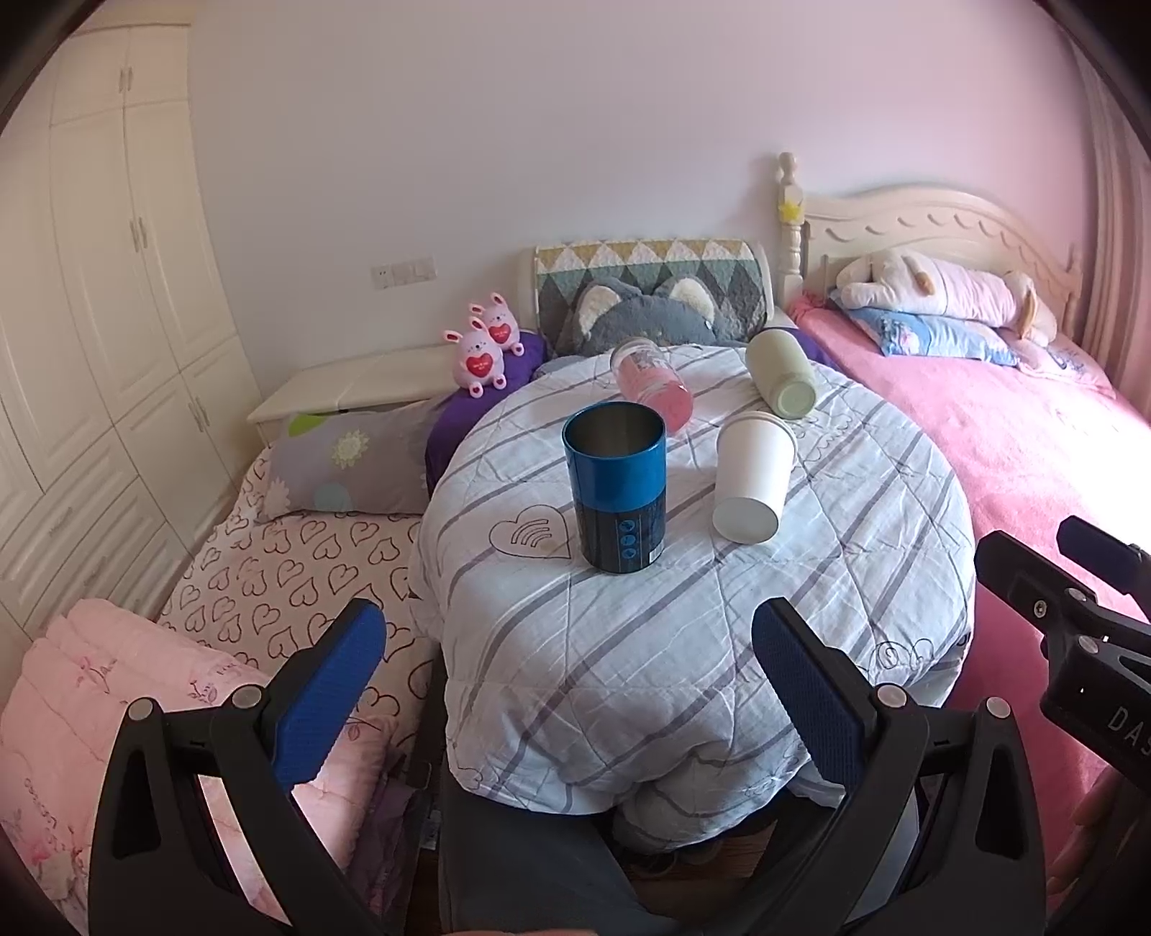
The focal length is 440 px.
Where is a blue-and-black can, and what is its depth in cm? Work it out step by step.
Pixel: (613, 443)
Endpoints: (608, 402), (637, 570)
Apparent size = √((637 − 608)² + (570 − 402)²) = 170 px
True size ≈ 12.2 cm
Depth = focal length × true size / apparent size = 440 × 12.2 / 170 = 31.6 cm
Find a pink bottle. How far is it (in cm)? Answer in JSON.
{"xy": [641, 369], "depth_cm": 46.4}
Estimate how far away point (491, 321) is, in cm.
107.0
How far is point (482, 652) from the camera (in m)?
0.311
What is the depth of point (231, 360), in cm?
157.1
